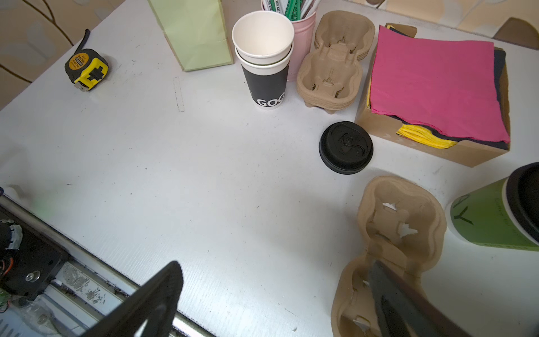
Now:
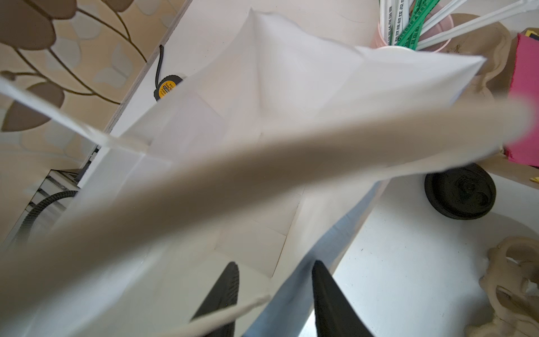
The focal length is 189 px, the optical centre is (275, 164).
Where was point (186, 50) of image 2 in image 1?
[114, 35]
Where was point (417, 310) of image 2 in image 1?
[307, 262]
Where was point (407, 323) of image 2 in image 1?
[296, 276]
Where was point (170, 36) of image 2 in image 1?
[99, 23]
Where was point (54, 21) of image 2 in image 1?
out of view
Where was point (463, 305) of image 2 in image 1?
[349, 252]
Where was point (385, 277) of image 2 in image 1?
[277, 232]
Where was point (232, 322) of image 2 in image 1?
on the gripper
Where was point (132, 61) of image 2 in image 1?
[55, 44]
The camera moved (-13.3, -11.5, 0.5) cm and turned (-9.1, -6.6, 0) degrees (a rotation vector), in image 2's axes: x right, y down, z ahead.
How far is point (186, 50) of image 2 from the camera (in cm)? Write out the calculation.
Match in image 1: (114, 35)
Lens distortion: small, but non-square pixels can throw off triangulation
Depth by eye ≈ 44.8 cm
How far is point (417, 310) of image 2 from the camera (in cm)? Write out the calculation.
Match in image 1: (307, 262)
Lens distortion: small, but non-square pixels can throw off triangulation
Depth by eye ≈ 28.0 cm
